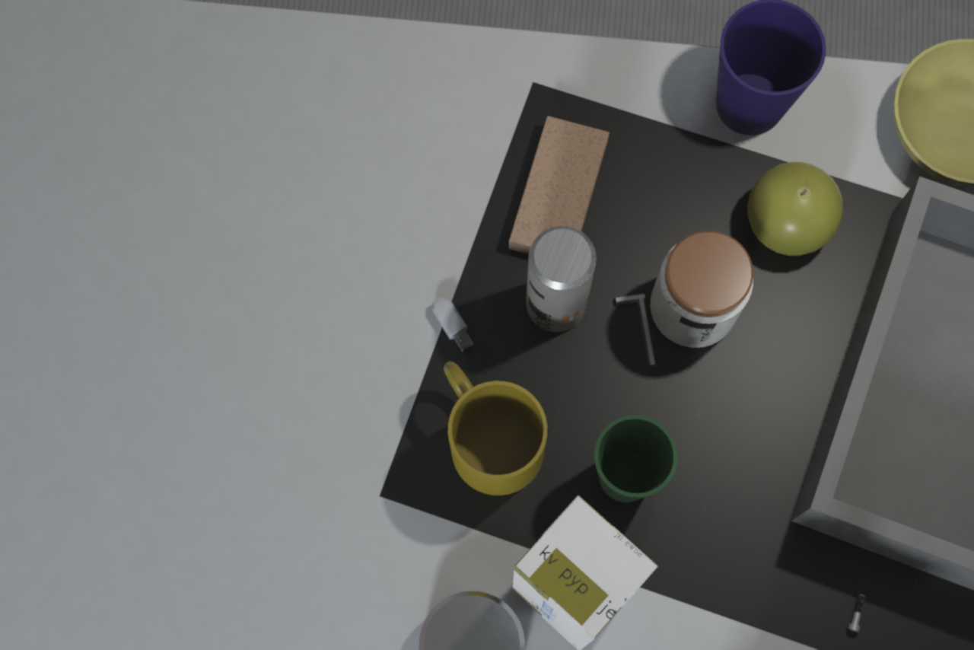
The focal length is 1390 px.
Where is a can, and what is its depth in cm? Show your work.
Pixel: (559, 278)
Edge pixels: (527, 277), (591, 280)
Size in the image = √((591 − 527)² + (280 − 277)²) = 64 px
Real size ≈ 5.1 cm
Depth = focal length × real size / size in the image = 1390 × 5.1 / 64 = 110.8 cm
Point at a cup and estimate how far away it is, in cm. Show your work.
Pixel: (766, 62)
Edge pixels: (718, 112), (804, 10)
Size in the image = √((804 − 718)² + (112 − 10)²) = 133 px
Real size ≈ 11.9 cm
Depth = focal length × real size / size in the image = 1390 × 11.9 / 133 = 124.4 cm
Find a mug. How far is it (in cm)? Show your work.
Pixel: (495, 434)
Edge pixels: (494, 381), (501, 495)
Size in the image = √((501 − 494)² + (495 − 381)²) = 114 px
Real size ≈ 9.7 cm
Depth = focal length × real size / size in the image = 1390 × 9.7 / 114 = 118.3 cm
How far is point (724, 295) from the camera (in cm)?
111.0
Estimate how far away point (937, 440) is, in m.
1.179
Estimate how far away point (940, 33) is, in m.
2.261
